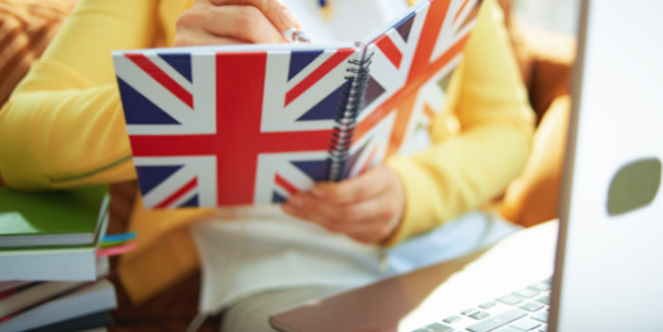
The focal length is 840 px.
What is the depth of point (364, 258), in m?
1.009
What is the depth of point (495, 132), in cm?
108.8
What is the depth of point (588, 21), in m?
0.571
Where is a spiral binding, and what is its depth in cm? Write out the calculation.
Position in the image: (348, 116)
Opposite edges: (331, 180), (363, 57)
Span in the image = sqrt((363 - 331)^2 + (180 - 57)^2) = 127 px
Real span ≈ 11.5 cm
Distance = focal length * real span / span in the image = 840 * 11.5 / 127 = 76.1 cm
